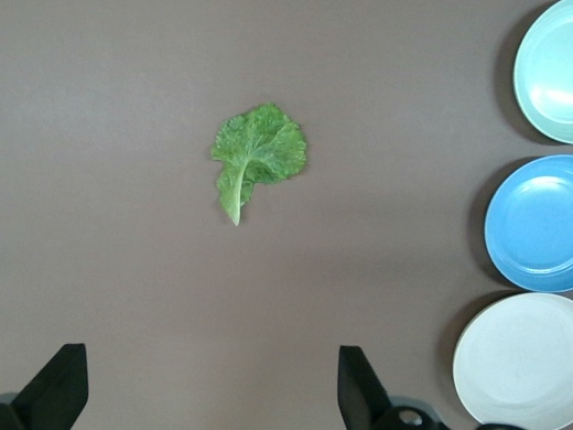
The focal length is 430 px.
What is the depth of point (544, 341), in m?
0.639
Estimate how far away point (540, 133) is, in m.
0.603
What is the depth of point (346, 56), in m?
0.594
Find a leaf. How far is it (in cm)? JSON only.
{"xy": [261, 146], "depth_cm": 59.9}
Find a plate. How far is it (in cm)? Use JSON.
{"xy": [538, 208], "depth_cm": 60.8}
